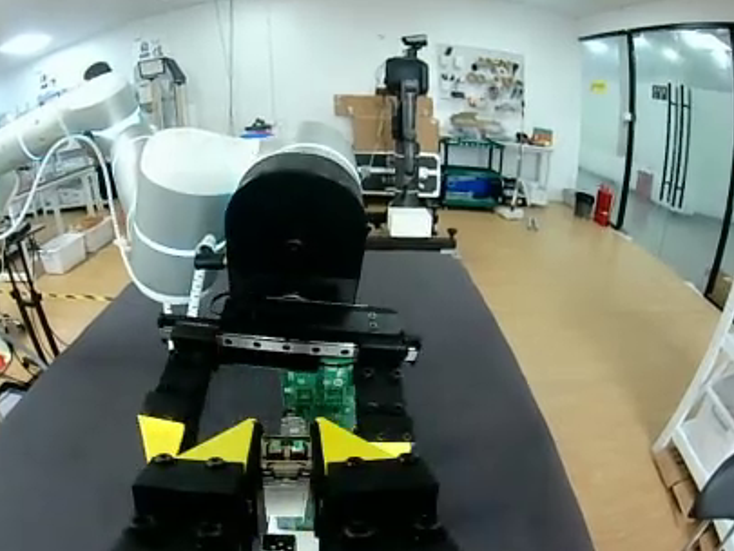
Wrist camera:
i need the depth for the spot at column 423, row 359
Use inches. Approx. 20.0 inches.
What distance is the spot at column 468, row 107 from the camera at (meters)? Approx. 3.930 meters.
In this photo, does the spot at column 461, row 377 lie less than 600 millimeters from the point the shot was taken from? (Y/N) Y.
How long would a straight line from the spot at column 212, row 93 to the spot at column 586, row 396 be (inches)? Approx. 168.8 inches.
